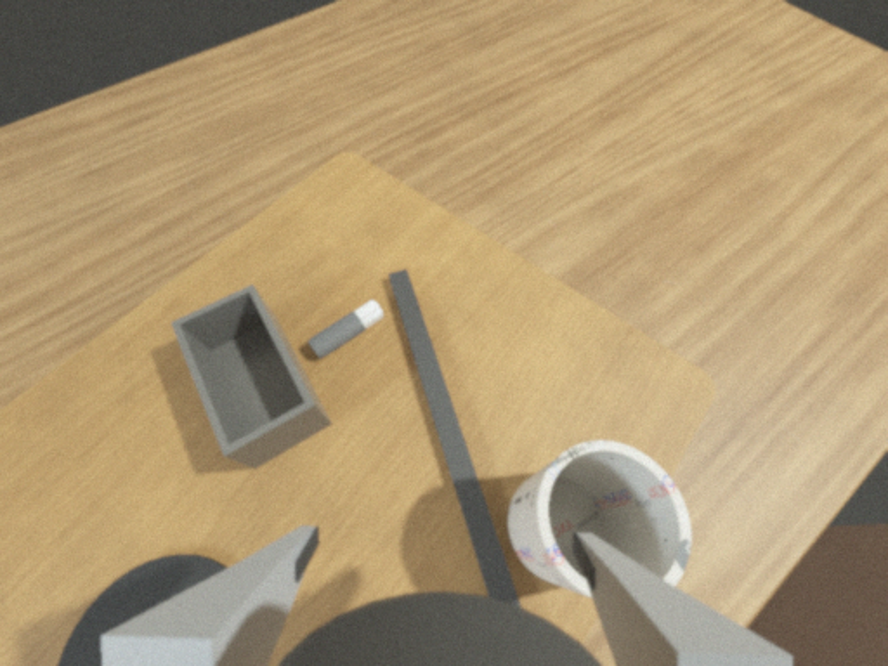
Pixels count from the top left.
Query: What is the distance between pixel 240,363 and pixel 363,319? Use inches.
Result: ~3.2 in.
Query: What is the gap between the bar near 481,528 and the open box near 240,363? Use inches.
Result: ~2.3 in.
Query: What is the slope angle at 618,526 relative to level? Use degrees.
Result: ~90 deg.
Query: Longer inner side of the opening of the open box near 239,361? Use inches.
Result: ~3.1 in.
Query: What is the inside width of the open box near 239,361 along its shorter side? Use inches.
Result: ~1.6 in.
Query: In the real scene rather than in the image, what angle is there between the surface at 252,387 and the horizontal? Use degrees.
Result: ~0 deg.
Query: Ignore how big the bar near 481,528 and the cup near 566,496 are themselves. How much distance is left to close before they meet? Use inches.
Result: ~0.3 in.
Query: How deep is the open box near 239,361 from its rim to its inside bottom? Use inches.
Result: ~1.4 in.
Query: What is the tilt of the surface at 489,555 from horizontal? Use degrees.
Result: ~1 deg.
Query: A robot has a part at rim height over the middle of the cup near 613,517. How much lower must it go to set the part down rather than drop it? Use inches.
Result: ~3.0 in.
